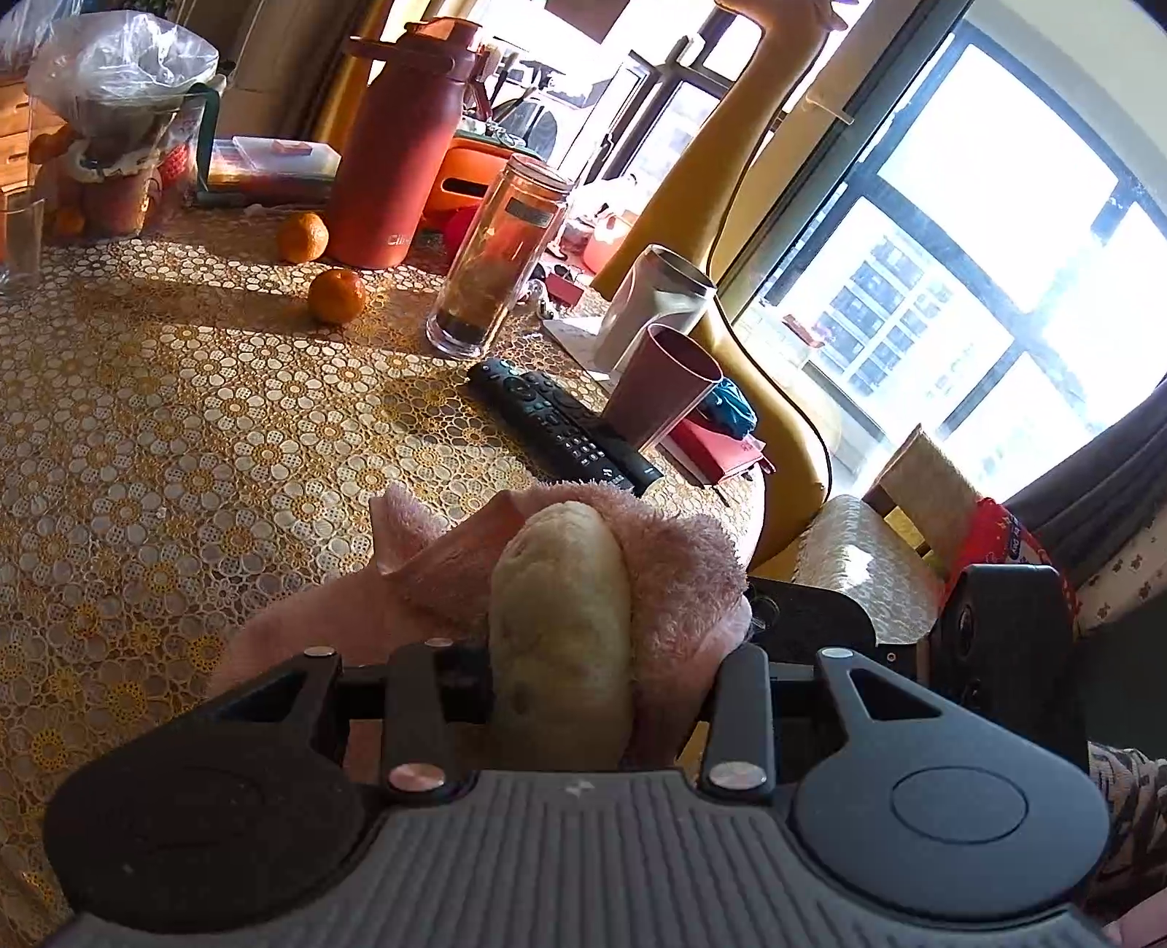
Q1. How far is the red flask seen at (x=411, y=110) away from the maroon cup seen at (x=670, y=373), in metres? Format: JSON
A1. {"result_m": 0.338}

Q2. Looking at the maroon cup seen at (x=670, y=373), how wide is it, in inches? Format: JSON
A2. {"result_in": 2.7}

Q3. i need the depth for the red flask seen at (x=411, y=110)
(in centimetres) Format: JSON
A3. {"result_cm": 39.2}

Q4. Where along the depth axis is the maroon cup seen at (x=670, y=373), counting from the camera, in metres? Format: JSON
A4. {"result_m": 0.433}

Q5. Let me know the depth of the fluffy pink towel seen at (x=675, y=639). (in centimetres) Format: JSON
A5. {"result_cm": 9.7}

